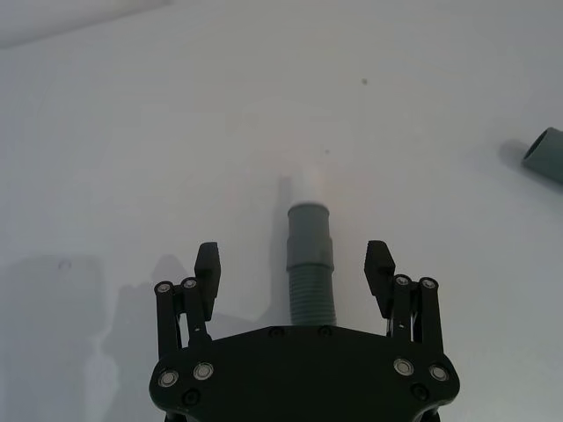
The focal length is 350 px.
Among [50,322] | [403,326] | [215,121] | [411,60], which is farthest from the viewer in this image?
[411,60]

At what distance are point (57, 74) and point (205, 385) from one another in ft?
0.936

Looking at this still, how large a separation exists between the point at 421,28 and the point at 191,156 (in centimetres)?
27.2

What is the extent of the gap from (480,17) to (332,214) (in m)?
0.305

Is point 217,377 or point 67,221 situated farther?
point 67,221

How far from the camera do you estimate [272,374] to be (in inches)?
3.74

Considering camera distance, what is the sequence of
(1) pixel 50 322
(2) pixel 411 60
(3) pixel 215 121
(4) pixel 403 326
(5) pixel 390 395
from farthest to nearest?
(2) pixel 411 60 > (3) pixel 215 121 > (1) pixel 50 322 > (4) pixel 403 326 > (5) pixel 390 395

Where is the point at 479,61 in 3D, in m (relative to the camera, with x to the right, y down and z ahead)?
(0.194, -0.147, 0.334)

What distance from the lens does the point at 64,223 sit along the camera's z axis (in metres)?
0.219

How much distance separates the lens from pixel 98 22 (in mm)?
295

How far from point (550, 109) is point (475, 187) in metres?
0.131

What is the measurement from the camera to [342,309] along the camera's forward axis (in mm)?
212

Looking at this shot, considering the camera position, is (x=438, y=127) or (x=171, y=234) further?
(x=438, y=127)

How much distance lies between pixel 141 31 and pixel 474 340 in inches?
13.78

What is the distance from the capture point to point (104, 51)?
0.286 meters

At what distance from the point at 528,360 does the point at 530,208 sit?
11.3 cm

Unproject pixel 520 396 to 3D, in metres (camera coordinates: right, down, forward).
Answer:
(0.136, 0.104, 0.194)

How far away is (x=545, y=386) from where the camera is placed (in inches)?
7.79

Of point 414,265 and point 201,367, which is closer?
point 201,367

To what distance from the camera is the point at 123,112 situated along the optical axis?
0.853 ft

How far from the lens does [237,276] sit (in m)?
0.217

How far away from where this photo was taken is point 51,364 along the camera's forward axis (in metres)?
0.185

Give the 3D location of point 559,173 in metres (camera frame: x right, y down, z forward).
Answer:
(0.208, -0.029, 0.255)
